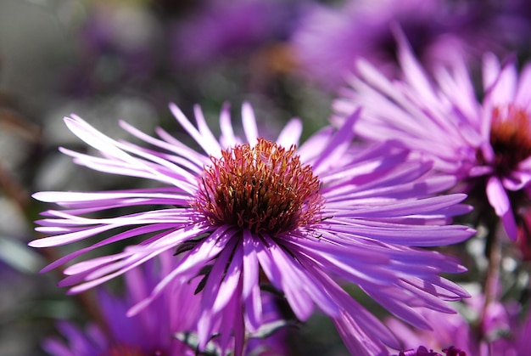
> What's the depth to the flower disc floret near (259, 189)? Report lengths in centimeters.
9.6 cm.
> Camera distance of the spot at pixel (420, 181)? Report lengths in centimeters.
9.3 cm.
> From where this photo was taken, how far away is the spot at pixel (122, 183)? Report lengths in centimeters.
13.4 cm.
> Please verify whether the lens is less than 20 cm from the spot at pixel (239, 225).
Yes.
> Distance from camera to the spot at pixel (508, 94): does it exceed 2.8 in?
Yes.
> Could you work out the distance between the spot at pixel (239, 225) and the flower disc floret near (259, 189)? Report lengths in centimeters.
0.6 cm.
